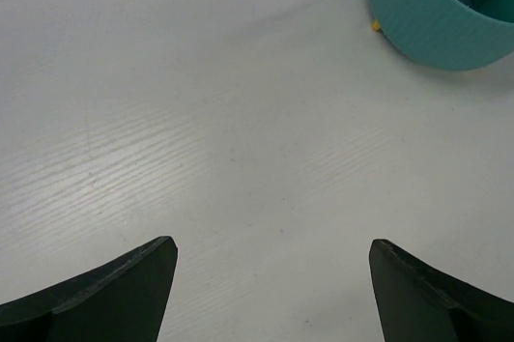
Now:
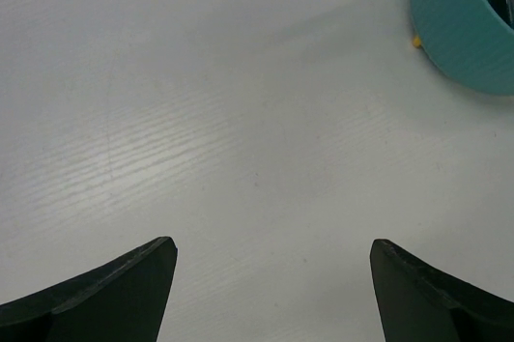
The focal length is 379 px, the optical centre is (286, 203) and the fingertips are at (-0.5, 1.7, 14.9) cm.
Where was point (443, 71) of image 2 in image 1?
[403, 51]
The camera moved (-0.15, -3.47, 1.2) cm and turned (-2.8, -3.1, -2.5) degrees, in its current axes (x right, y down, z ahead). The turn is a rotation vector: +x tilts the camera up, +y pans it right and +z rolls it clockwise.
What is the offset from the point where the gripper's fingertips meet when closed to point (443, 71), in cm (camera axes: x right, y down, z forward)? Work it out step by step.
Same point in image 1: (403, 51)
Lens distortion: small
With the camera's turn undone = (403, 51) rotated by (2.8, 3.1, 2.5) degrees = (436, 32)
Shift in y = 32 - 71 = -39 px
Pixels from centre = 32 - 203 = -171 px
Depth = (focal length * move down - pixels from centre * move ahead) / shift = (379 * (-3.47) - (-171) * 1.2) / (-39) = (-1315.13 - (-205.2)) / (-39) = -1109.93 / (-39) = 28.5 cm
Right of the camera: about 12.0 cm
Down from the camera: about -10.0 cm
From the fingertips = (right, down, depth) - fingertips = (12.0, -10.0, 28.5) - (-0.5, 1.7, 14.9) = (12.5, -11.7, 13.6) cm
Between the fingers? no
